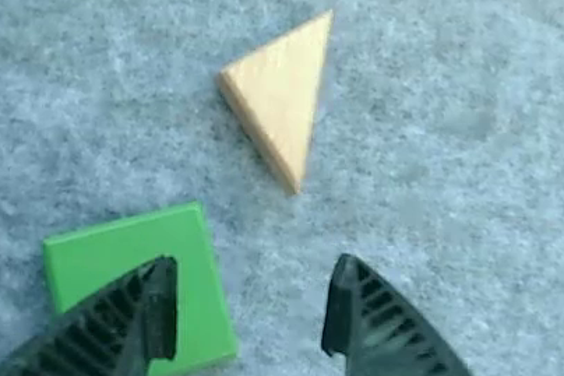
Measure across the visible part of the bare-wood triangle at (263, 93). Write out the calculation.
Actual size ~ 2.4 cm
Opposite edges: (220, 85), (317, 103)
Apparent size = sqrt((317 - 220)**2 + (103 - 85)**2) = 99 px
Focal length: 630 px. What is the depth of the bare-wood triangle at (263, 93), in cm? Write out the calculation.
Distance = focal length * actual size / apparent size = 630 * 2.4 / 99 = 15.3 cm
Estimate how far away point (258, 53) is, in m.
0.150
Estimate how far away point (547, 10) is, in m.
0.183
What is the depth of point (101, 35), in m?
0.153
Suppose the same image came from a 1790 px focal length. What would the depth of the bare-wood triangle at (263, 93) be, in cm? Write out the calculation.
Distance = focal length * actual size / apparent size = 1790 * 2.4 / 99 = 43.4 cm
